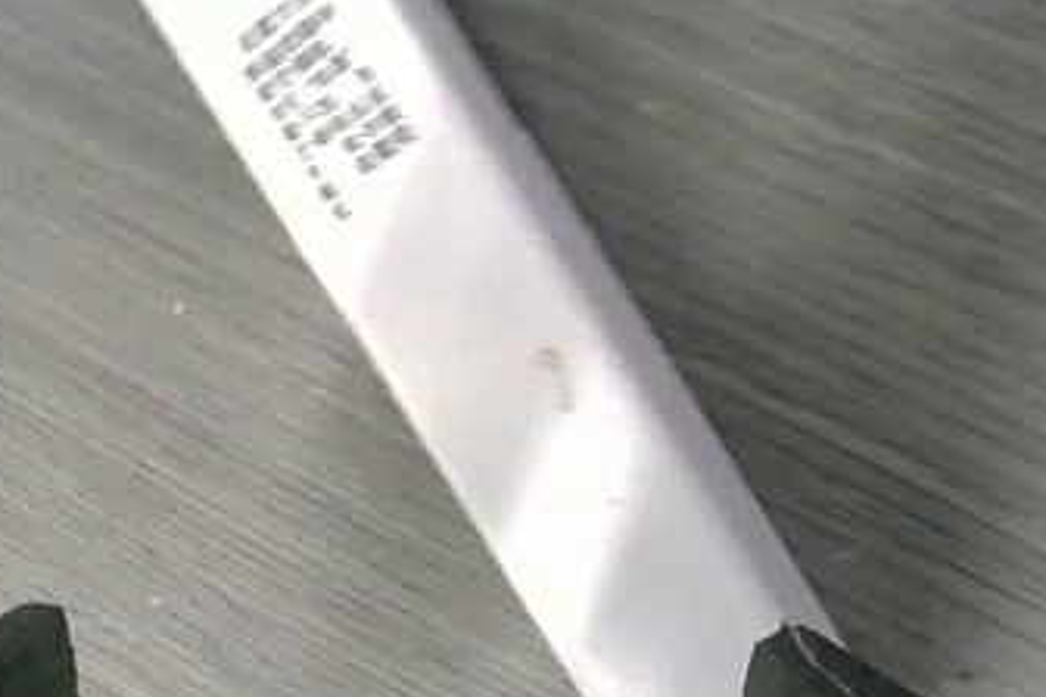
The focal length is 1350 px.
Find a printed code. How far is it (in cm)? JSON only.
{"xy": [340, 116], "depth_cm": 16.8}
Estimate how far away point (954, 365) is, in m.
0.175
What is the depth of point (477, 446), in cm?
17.5
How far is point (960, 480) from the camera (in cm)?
17.8
